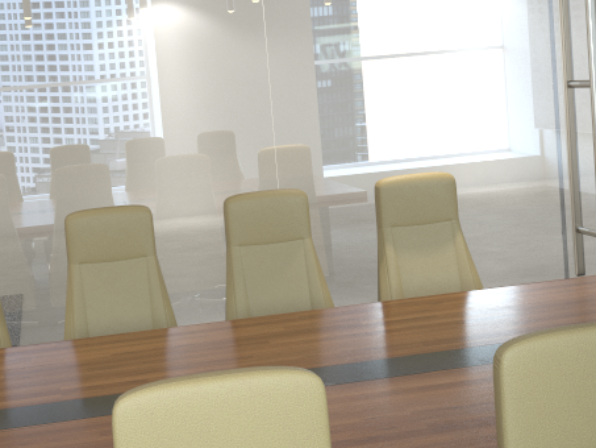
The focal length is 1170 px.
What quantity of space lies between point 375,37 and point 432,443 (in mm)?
4683

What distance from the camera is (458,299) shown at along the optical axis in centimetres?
537

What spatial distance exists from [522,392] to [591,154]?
5.98 metres

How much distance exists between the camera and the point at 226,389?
7.64 feet

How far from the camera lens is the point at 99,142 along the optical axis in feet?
24.2

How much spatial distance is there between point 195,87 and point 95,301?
87.9 inches

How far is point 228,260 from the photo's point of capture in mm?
5850

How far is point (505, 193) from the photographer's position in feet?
26.3

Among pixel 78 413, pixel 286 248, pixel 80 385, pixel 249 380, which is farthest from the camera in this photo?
pixel 286 248

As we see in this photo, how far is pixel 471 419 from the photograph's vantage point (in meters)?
3.60

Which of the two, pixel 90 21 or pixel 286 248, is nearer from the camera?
pixel 286 248

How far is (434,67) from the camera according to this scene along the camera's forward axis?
7.82 metres

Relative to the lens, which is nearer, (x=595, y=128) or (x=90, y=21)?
(x=90, y=21)

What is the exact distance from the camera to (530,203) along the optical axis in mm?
8077

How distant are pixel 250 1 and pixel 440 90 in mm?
1411

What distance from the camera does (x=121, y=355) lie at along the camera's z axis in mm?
4799

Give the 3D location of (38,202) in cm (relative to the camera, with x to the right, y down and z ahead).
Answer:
(-164, -14, 734)

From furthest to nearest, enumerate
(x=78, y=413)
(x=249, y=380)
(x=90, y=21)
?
(x=90, y=21) > (x=78, y=413) > (x=249, y=380)

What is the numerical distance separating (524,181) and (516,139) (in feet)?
0.97

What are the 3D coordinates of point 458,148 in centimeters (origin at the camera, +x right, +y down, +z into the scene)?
(108, -51, 792)

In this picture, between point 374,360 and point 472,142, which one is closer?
point 374,360

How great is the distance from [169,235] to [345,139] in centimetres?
133

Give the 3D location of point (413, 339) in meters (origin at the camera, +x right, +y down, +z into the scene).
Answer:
(0.46, 0.46, 4.68)
